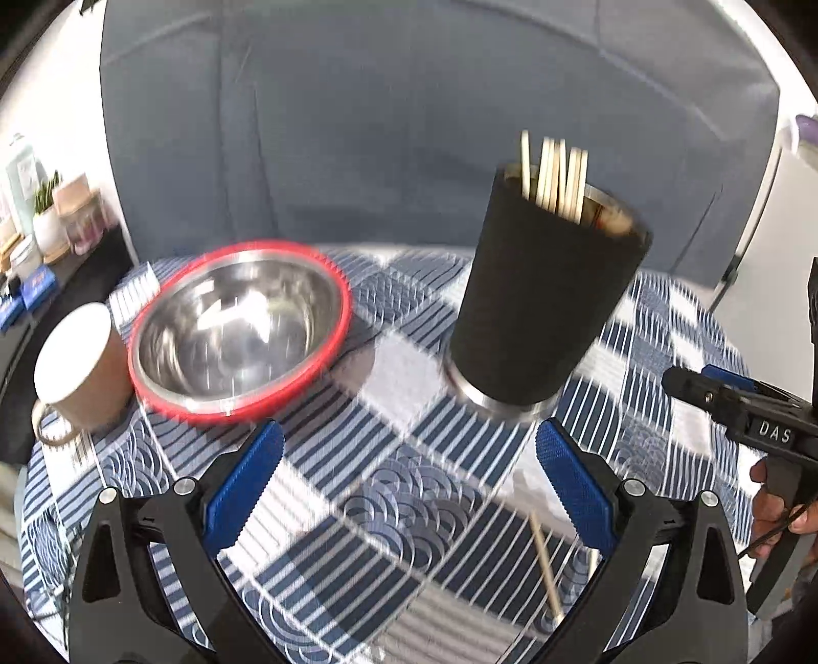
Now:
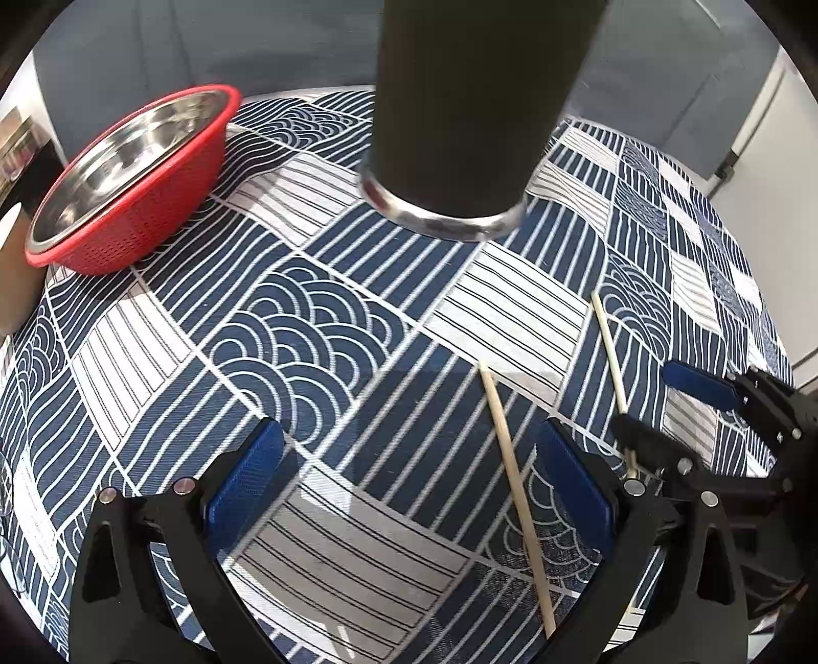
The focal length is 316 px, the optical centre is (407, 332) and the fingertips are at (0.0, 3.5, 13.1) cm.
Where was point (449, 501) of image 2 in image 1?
[510, 599]
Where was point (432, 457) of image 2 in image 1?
[500, 575]
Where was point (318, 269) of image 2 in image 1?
[421, 456]
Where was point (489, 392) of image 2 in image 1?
[535, 533]
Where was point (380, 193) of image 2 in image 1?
[456, 378]
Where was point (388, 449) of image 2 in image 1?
[474, 572]
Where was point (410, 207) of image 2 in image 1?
[482, 395]
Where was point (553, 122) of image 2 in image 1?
[596, 326]
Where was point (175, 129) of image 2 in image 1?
[277, 284]
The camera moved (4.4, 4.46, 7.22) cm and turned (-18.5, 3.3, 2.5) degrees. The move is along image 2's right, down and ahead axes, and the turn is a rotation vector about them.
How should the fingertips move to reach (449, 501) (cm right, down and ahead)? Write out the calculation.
In image 1: (510, 599)
Lens distortion: too large to triangulate
Depth by eye ~ 11.1 cm
Right of the camera ~ 1.7 cm
Down from the camera ~ 6.7 cm
Offset = (right, down, depth) - fingertips = (1.7, 6.7, 11.1) - (0.0, 3.5, 13.1) = (1.7, 3.2, -2.0) cm
Between the fingers? no
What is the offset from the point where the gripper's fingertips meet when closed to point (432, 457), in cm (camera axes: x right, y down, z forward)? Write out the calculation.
In image 1: (500, 575)
Lens distortion: too large to triangulate
Depth by eye ~ 11.8 cm
Right of the camera ~ 1.0 cm
Down from the camera ~ 5.0 cm
Offset = (right, down, depth) - fingertips = (1.0, 5.0, 11.8) - (0.0, 3.5, 13.1) = (1.0, 1.5, -1.3) cm
Between the fingers? maybe
